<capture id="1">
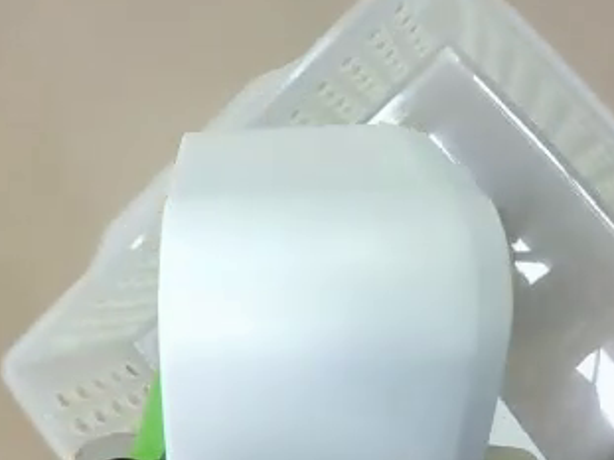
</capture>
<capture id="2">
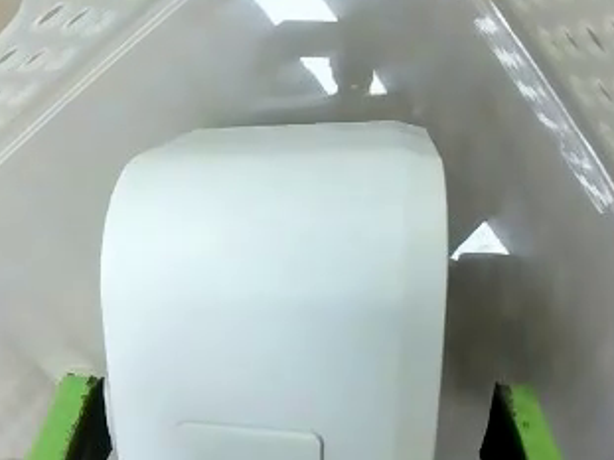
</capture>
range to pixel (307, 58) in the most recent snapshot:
6 in
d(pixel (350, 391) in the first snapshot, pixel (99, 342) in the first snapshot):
8 in
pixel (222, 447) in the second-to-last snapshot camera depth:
3 in
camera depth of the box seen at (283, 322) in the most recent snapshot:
3 in
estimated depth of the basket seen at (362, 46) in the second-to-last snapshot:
9 in
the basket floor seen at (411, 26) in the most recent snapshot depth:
6 in
